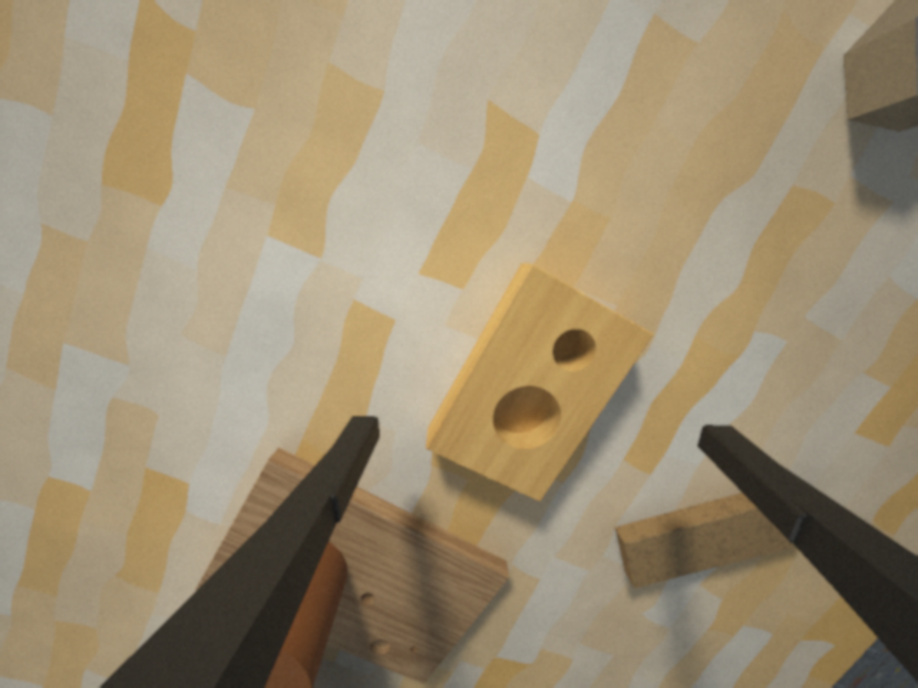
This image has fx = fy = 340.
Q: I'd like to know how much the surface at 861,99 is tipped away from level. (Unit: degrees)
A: 90
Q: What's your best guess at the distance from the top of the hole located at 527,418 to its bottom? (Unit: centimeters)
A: 1.3
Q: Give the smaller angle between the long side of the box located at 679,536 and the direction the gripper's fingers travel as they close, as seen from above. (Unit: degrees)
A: 17
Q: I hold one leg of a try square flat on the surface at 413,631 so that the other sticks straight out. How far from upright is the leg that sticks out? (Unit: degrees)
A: 0
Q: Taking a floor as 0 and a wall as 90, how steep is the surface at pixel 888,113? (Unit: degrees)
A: 89
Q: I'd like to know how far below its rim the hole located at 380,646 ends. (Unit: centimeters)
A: 0.4
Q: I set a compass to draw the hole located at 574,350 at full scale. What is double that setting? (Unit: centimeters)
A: 1.7
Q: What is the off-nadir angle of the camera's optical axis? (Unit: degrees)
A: 14
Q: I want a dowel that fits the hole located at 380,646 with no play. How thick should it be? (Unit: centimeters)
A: 1.0
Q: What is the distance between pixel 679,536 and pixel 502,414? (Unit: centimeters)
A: 10.5
